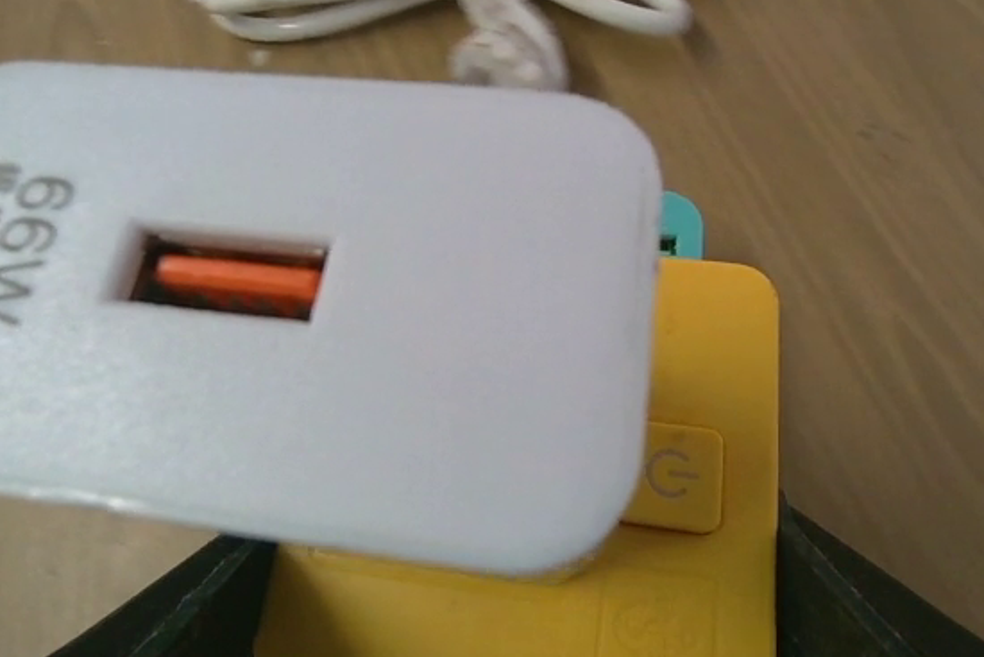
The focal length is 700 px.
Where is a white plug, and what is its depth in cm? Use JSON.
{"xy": [335, 314], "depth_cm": 4.6}
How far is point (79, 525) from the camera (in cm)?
17.4
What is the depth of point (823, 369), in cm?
18.4
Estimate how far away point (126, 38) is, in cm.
23.8
